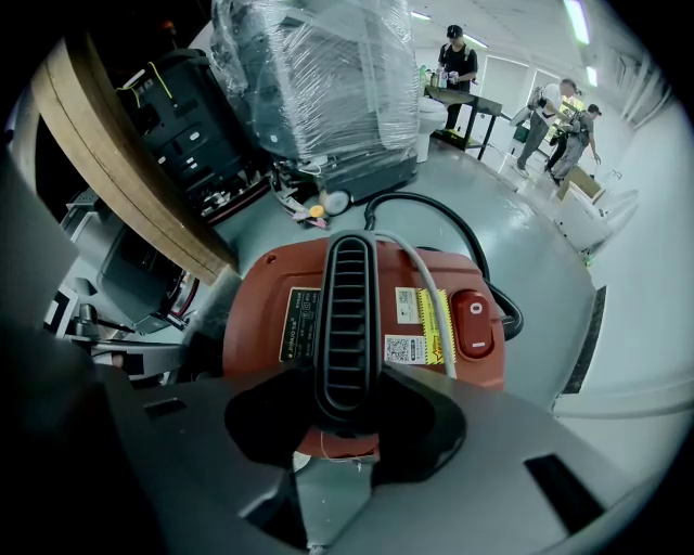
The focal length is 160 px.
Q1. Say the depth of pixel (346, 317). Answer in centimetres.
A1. ~9.3 centimeters

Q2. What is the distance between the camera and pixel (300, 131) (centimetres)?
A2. ~42.8 centimeters

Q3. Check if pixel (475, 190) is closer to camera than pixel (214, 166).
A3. no

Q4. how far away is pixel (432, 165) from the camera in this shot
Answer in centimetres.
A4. ~96.8 centimeters

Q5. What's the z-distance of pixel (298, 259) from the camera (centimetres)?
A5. ~13.5 centimeters

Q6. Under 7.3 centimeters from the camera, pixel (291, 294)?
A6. no

